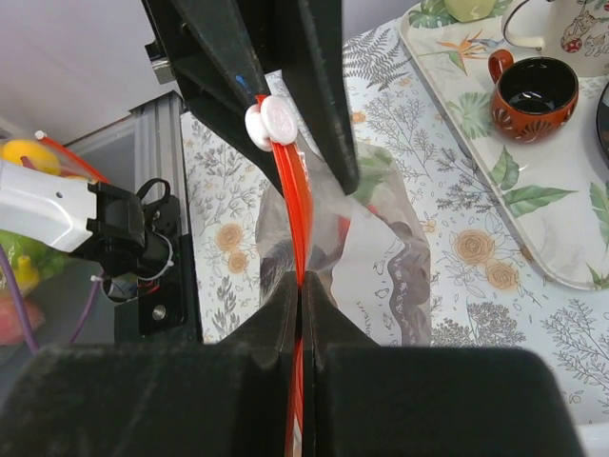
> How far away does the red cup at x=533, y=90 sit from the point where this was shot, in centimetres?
41.2 centimetres
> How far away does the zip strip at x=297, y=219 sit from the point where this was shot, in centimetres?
12.5 centimetres
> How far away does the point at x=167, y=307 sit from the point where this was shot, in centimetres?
48.8 centimetres
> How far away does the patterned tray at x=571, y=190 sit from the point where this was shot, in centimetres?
38.6 centimetres
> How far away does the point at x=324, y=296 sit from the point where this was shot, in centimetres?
11.4 centimetres
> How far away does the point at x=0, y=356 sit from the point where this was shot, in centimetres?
53.9 centimetres
